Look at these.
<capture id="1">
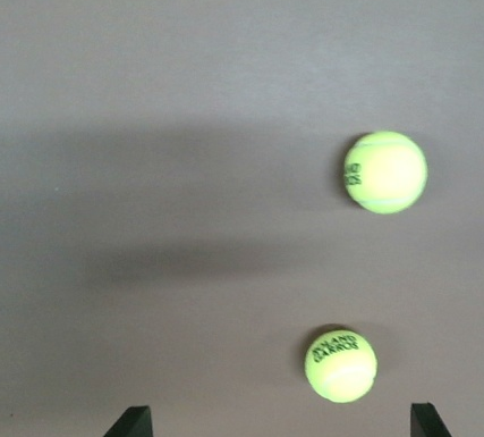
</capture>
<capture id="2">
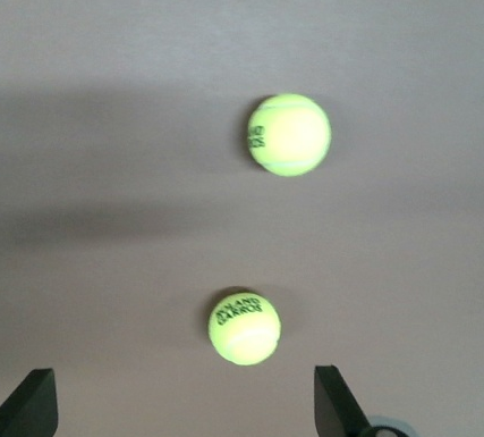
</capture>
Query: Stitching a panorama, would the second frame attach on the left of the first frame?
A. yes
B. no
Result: B
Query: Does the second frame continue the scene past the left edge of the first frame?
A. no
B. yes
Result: A
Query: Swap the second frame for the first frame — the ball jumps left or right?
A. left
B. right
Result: B
